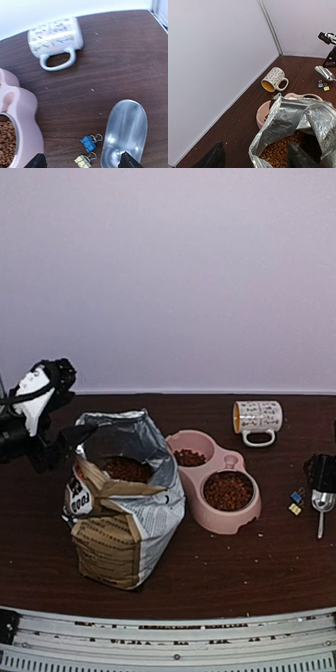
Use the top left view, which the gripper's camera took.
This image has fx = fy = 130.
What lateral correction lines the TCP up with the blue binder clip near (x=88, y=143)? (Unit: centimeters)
Right: 1.3 cm
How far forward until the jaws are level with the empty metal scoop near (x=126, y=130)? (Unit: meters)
0.063 m
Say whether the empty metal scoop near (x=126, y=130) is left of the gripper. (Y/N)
N
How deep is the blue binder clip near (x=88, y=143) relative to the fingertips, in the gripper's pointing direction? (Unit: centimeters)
9.3 cm
